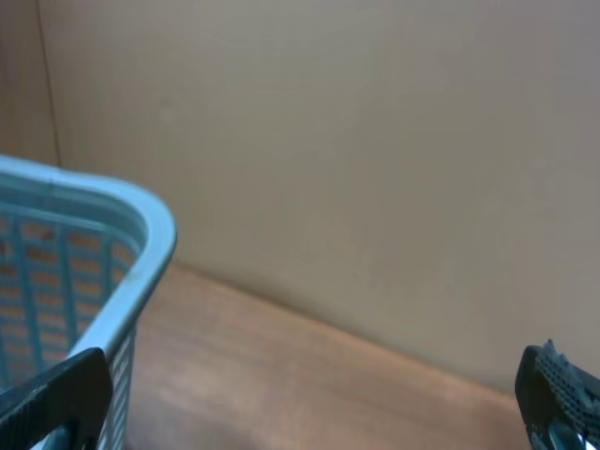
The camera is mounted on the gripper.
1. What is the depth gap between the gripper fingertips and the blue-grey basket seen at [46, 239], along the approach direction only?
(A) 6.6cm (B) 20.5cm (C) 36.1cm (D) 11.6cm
B
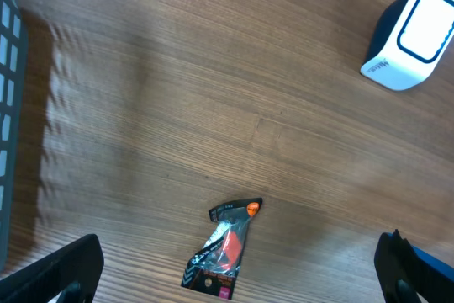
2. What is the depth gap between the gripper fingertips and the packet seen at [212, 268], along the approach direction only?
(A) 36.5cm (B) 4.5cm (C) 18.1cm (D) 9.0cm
C
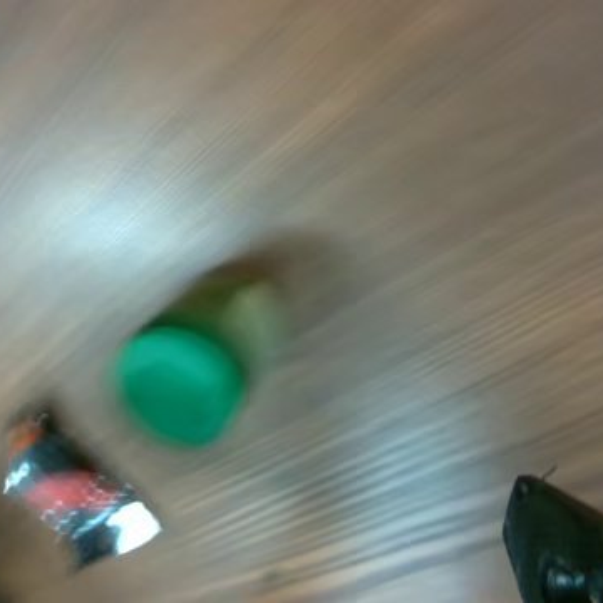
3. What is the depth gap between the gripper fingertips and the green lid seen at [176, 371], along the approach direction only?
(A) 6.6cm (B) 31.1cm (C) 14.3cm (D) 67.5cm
C
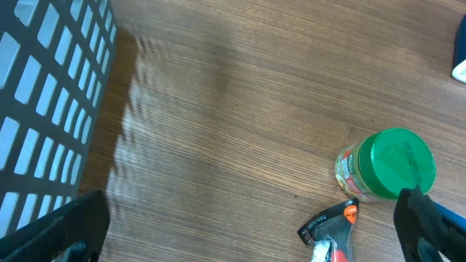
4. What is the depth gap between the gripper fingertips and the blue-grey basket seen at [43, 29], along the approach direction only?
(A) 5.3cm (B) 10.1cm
B
